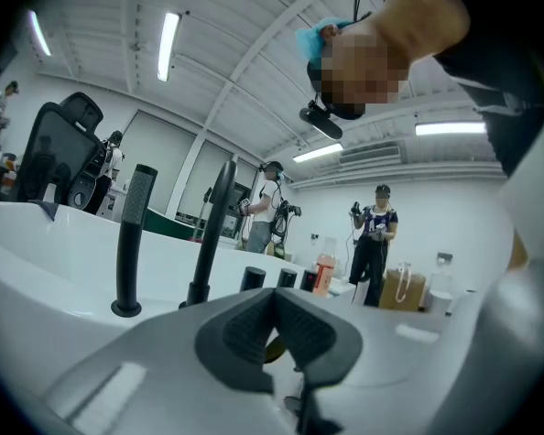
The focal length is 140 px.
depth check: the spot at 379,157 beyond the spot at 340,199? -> no
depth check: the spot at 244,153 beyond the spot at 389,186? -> yes
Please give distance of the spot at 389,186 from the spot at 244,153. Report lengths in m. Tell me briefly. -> I'd say 3.55 meters.
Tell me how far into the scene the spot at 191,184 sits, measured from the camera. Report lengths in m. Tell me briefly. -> Maybe 2.78 meters.
